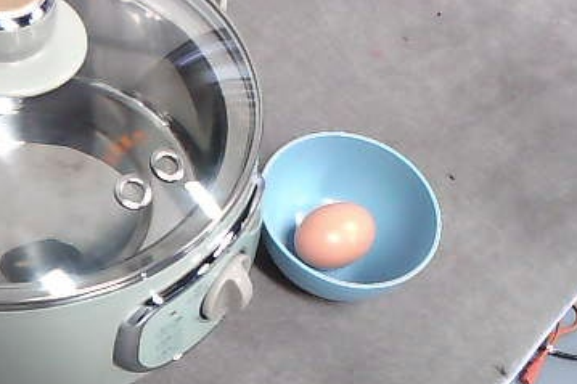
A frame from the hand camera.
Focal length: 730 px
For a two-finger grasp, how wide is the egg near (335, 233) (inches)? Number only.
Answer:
2.1
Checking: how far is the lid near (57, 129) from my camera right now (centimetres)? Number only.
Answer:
45.3
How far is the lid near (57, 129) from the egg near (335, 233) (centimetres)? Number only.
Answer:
18.5
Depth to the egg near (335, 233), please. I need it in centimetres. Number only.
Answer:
46.6
